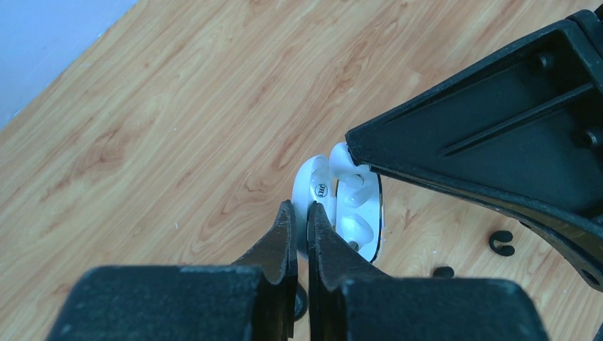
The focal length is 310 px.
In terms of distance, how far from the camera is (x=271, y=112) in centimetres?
39.3

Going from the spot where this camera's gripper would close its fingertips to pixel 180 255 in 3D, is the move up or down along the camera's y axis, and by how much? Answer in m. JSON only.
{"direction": "down", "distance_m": 0.077}

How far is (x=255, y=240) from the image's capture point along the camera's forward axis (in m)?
0.349

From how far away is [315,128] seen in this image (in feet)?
1.251

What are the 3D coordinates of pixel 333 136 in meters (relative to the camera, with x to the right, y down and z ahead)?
(0.032, -0.046, 0.377)

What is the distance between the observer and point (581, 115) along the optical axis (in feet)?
0.331

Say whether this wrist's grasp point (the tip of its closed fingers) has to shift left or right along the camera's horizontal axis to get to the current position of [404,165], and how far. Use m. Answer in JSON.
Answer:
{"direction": "right", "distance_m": 0.039}

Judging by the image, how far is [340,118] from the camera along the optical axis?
1.255 feet

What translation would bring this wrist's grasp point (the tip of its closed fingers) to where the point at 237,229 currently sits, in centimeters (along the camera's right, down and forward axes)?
(-7.9, 4.7, 20.5)

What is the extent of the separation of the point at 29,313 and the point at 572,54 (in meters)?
0.512

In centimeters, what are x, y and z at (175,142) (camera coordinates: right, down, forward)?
(-16.9, -4.0, 39.3)

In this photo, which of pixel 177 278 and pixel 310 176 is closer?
pixel 177 278

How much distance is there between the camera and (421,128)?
0.389 ft

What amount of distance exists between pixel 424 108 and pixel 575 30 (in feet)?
0.161

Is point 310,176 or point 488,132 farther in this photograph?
point 310,176

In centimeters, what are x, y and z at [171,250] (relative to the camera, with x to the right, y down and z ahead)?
(-15.7, 8.9, 35.4)

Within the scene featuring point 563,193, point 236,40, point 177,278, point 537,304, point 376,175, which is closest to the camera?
point 177,278

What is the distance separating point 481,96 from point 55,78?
546 mm

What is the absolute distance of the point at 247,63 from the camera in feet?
1.367

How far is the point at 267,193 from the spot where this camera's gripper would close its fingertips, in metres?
0.219

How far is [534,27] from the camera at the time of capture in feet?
1.297

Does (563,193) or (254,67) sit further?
(254,67)

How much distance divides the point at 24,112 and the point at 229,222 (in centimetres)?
34.3

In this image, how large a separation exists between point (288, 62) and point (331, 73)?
6.1cm

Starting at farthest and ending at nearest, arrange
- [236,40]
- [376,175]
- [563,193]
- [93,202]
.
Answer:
[236,40]
[93,202]
[376,175]
[563,193]

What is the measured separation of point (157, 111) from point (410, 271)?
1.217 feet

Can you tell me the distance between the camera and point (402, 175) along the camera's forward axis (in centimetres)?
12.2
